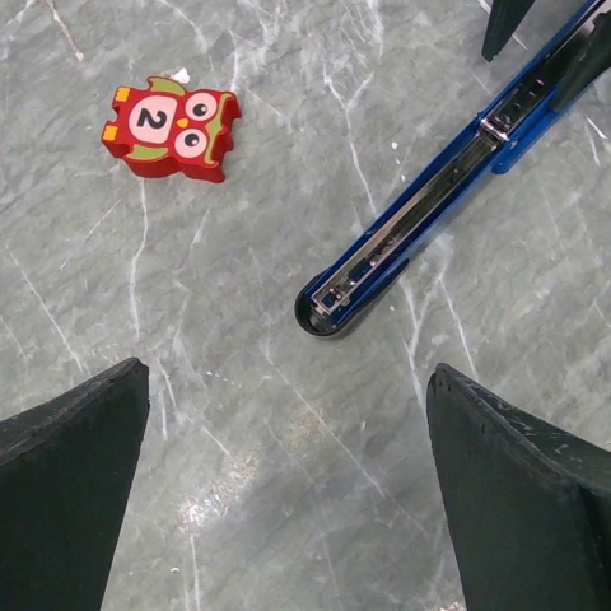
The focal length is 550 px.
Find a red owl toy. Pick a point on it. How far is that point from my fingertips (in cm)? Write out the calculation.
Where the fingertips would meet: at (286, 373), depth ≈ 14.9 cm
Red owl toy: at (166, 134), depth ≈ 30.3 cm
Forward = object depth - fingertip depth = 30.3 - 14.9 = 15.4 cm
Right of the fingertips ≈ -7.3 cm
Down from the fingertips ≈ -11.4 cm
Distance = √(forward² + right² + down²) = √(15.4² + (-7.3)² + (-11.4)²) = 20.5 cm
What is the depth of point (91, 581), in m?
0.111
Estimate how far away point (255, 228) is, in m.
0.307
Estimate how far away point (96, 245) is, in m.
0.310
